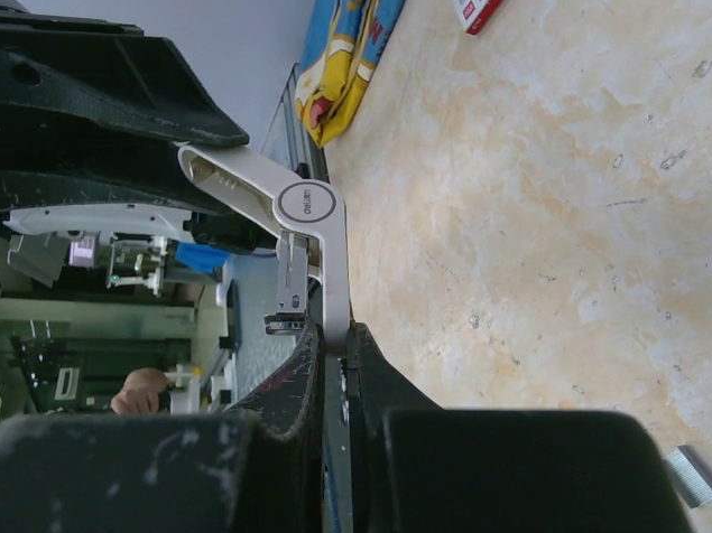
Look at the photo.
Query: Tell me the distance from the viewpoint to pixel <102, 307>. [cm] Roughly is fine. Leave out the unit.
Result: 440
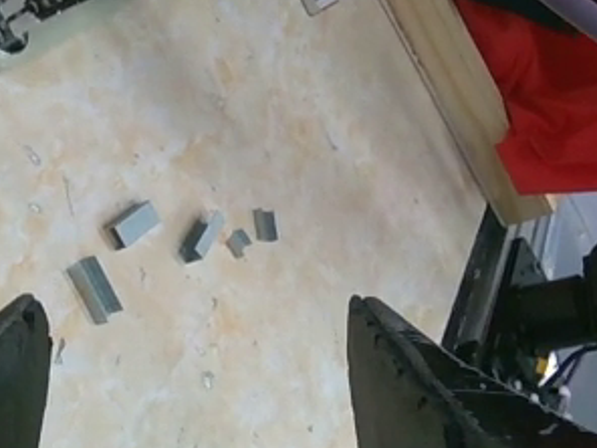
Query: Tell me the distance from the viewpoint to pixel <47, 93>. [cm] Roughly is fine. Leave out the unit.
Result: 37
